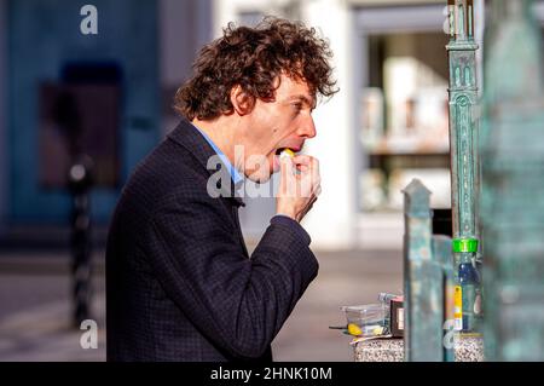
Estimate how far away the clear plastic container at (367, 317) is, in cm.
543.7
